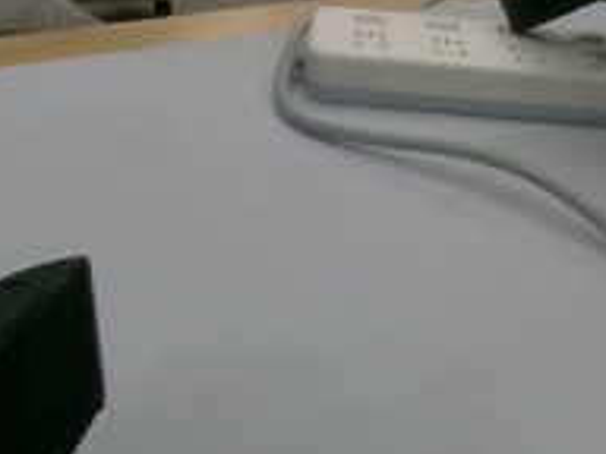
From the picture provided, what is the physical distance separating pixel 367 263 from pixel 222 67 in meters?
0.183

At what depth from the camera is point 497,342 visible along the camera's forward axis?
23.2 centimetres

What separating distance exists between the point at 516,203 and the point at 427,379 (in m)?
0.115

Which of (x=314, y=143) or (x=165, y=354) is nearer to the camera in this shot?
(x=165, y=354)

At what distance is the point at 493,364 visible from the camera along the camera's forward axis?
22.4cm

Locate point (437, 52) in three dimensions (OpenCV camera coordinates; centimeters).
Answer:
(7.0, -9.1, 35.6)

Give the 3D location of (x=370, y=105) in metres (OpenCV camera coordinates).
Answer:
(0.036, -0.064, 0.363)

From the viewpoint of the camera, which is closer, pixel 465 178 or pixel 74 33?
pixel 465 178

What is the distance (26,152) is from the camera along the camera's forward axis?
1.027 feet

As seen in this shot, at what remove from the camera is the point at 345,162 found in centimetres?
32.0

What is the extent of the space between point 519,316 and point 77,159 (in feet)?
0.661

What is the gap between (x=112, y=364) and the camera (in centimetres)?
21.9

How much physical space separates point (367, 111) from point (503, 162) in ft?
0.276

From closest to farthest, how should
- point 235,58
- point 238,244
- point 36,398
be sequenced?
point 36,398 < point 238,244 < point 235,58

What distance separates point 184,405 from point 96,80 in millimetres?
227

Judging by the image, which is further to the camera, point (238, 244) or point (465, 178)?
point (465, 178)

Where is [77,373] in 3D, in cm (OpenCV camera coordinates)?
(-3.0, 2.0, 9.2)

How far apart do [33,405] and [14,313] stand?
0.036 ft

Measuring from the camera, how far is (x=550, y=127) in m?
0.358

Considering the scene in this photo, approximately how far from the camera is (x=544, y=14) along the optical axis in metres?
0.365

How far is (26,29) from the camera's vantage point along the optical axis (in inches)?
67.15

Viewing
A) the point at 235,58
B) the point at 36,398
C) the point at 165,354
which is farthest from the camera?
the point at 235,58

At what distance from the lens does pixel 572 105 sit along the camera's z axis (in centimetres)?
35.4
